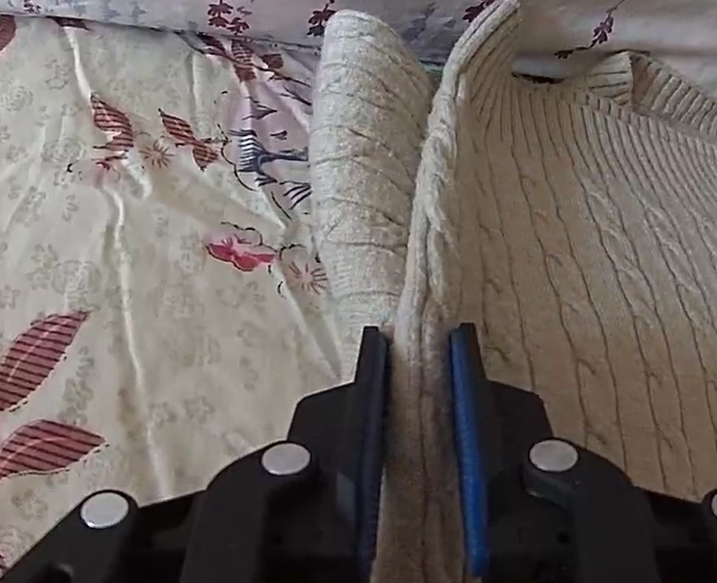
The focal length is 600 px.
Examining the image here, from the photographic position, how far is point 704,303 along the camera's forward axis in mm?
191

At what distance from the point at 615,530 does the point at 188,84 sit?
0.649ft

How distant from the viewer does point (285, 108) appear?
21.0cm

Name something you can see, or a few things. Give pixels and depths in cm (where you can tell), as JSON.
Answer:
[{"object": "cream cable-knit sweater", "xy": [712, 302]}, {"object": "ribbed sleeve", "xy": [365, 148], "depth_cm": 16.5}]

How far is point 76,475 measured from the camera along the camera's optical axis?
12.7 centimetres

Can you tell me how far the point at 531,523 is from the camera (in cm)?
7.4

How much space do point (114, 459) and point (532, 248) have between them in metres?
0.140

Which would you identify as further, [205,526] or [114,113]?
[114,113]

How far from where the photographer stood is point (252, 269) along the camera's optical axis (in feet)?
0.557

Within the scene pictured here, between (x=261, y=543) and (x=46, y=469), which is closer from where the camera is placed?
(x=261, y=543)

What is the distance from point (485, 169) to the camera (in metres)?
0.206

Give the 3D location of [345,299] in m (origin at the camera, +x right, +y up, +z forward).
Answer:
(-0.003, -0.002, 0.147)

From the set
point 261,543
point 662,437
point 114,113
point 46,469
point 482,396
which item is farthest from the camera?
point 114,113

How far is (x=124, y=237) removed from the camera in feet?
0.534

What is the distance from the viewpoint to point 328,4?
0.653ft

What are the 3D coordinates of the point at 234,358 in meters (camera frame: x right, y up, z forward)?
(-0.033, -0.018, 0.154)

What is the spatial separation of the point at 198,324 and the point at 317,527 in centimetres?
9.2

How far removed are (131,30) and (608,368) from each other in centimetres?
21.8
